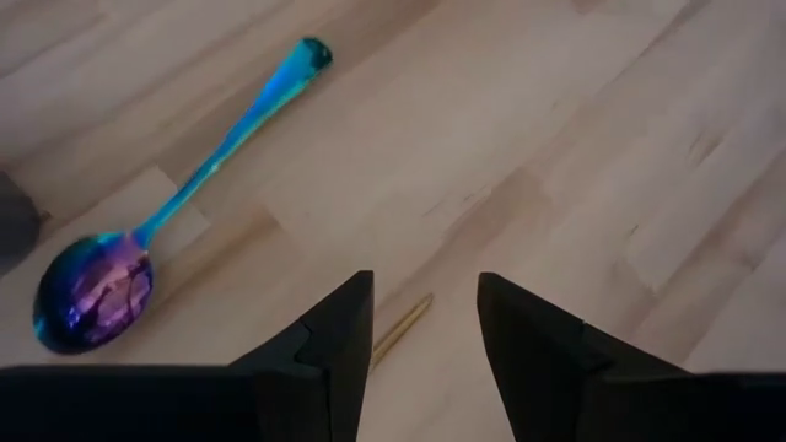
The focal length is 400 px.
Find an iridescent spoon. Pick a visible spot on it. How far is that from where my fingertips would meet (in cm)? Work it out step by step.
Where the fingertips would meet: pixel (432, 294), depth ≈ 11.0 cm
Iridescent spoon: pixel (96, 281), depth ≈ 17.9 cm
Ahead = object depth − fingertip depth = 17.9 − 11.0 = 6.9 cm
Right of the fingertips ≈ -14.6 cm
Down from the fingertips ≈ 0.7 cm
Total distance = √(ahead² + right² + down²) = √(6.9² + (-14.6)² + 0.7²) = 16.2 cm
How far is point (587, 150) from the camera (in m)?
0.27
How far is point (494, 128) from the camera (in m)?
0.25
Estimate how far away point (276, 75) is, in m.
0.21
